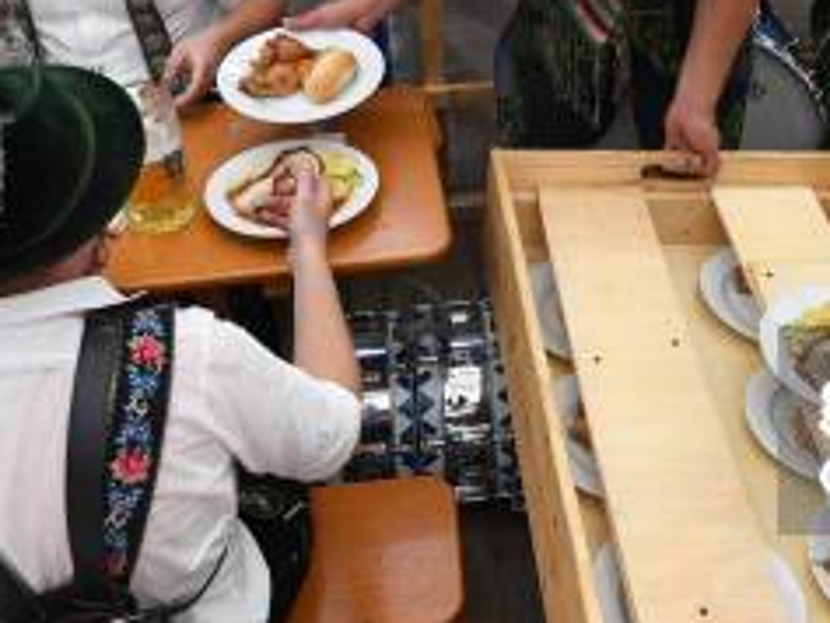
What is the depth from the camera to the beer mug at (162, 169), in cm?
212.5
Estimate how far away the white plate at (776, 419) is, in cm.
173.5
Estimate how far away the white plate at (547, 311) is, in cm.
197.2
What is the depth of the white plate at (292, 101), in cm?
237.7
